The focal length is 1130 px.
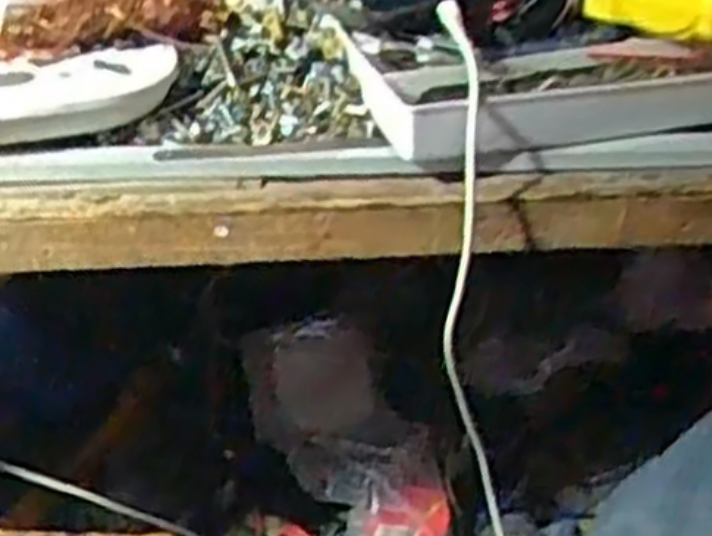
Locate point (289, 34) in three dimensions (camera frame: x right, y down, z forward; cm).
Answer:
(-3.4, -12.1, 59.1)

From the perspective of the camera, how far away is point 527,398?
799 mm

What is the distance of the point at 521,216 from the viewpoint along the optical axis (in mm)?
510

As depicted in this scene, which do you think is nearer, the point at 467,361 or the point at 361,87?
the point at 361,87

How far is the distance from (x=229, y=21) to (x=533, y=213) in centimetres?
19.3

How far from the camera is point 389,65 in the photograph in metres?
0.56

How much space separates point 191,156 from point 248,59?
0.247 feet

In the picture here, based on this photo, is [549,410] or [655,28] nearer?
[655,28]

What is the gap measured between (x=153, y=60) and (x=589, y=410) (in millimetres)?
419

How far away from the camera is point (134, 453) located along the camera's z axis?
2.775 feet

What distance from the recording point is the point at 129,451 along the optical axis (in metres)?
0.85

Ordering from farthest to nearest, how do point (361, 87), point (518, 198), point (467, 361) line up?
point (467, 361), point (361, 87), point (518, 198)

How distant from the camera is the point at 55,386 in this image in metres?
0.83

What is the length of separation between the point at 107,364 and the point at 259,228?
1.187 feet

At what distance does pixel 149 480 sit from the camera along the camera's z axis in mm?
851

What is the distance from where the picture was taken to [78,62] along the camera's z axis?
0.55m

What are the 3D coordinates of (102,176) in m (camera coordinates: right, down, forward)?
(-0.117, -0.042, 0.525)

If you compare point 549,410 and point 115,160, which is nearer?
point 115,160

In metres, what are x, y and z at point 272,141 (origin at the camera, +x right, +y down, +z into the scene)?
(-0.040, -0.060, 0.541)

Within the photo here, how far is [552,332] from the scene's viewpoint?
0.80 m

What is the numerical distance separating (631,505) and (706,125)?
0.23 m

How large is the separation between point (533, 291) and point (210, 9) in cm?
32.4

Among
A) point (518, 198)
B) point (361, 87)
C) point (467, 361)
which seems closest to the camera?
point (518, 198)
